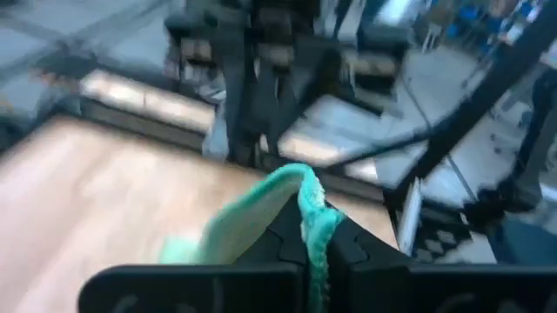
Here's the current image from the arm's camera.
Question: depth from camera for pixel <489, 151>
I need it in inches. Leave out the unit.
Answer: 119.3

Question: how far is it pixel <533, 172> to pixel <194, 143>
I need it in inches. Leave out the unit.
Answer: 29.4

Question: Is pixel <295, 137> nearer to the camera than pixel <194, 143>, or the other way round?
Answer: pixel <194, 143>

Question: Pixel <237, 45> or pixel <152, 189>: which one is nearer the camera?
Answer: pixel <237, 45>

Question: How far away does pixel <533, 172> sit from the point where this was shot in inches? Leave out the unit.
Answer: 24.2

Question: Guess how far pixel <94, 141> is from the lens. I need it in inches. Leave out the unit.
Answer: 20.9

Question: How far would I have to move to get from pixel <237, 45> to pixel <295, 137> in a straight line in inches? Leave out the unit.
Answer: 22.0

